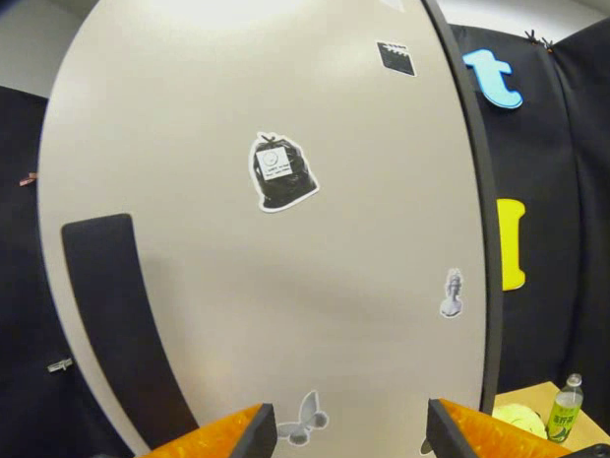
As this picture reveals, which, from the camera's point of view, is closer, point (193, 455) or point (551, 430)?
point (193, 455)

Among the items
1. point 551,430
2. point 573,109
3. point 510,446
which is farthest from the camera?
point 573,109

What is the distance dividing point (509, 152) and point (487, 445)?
2.920ft

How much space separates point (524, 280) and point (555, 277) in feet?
0.388

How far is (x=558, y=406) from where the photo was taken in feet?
1.193

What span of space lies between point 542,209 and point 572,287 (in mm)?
310

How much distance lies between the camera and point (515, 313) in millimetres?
759

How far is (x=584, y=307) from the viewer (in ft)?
2.281

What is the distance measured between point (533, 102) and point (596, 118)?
8.25 inches

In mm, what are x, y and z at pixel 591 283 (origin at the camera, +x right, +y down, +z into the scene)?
(859, 154, 677)

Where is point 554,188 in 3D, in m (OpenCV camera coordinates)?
(0.704, -0.165, 0.724)

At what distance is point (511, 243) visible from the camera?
0.752 meters

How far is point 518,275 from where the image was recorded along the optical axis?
754 millimetres

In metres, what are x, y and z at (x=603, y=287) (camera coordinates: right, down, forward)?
(0.870, 0.160, 0.631)

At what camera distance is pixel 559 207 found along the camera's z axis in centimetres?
72.6

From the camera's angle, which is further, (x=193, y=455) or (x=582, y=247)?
(x=582, y=247)

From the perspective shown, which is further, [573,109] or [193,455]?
[573,109]

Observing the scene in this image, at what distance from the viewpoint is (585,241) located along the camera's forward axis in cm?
70.2

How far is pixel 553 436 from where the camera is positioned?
356 millimetres

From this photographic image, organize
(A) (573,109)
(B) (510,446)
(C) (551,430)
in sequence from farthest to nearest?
(A) (573,109) → (C) (551,430) → (B) (510,446)

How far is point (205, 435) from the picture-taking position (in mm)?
97

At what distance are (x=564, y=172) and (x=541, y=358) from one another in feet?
2.248

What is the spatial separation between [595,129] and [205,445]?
1.110 m
